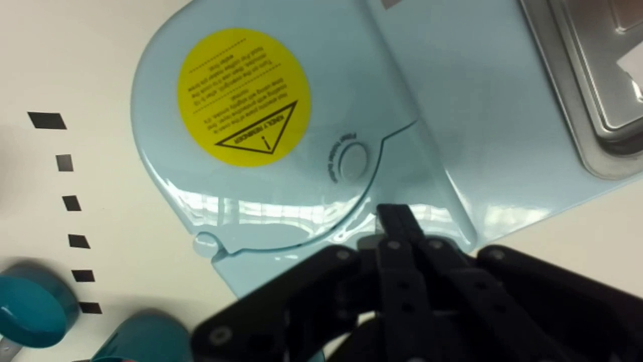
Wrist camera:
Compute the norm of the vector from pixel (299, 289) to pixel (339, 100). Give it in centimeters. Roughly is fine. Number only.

10

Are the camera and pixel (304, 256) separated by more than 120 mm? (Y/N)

Y

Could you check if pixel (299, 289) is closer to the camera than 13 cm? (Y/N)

Y

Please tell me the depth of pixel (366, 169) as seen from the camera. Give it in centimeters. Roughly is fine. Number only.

19

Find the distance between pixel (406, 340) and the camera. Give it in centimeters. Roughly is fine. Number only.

8

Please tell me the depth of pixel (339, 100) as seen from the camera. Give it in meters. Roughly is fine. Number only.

0.18

